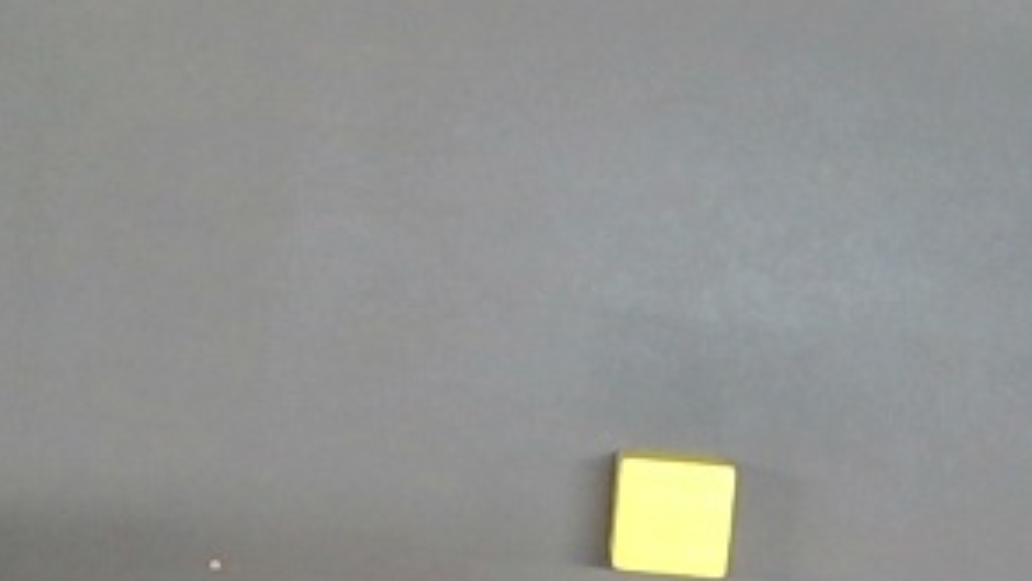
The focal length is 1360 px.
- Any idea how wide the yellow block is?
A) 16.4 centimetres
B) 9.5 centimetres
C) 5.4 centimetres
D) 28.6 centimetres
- C
